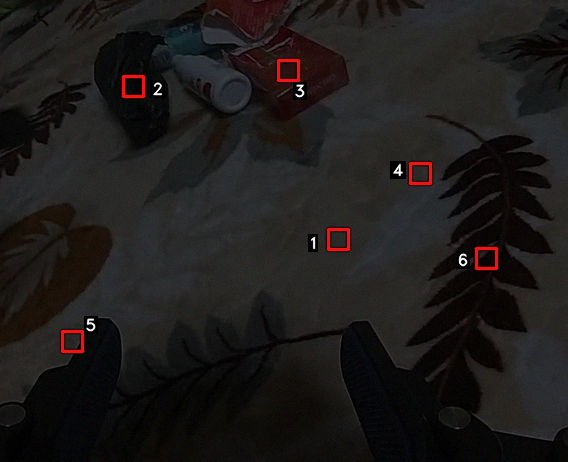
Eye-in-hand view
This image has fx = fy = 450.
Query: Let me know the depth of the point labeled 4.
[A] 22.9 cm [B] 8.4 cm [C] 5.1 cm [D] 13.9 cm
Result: A
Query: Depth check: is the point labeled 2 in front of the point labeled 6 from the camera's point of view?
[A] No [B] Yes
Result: A
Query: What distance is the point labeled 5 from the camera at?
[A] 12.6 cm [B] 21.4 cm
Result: B
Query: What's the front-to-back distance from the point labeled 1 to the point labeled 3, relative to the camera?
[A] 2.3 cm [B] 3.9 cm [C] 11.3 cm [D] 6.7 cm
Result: D
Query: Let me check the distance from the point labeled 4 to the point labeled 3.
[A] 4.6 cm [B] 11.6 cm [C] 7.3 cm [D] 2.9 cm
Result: B
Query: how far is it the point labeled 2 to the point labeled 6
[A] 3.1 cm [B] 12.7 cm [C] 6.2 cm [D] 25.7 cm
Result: D
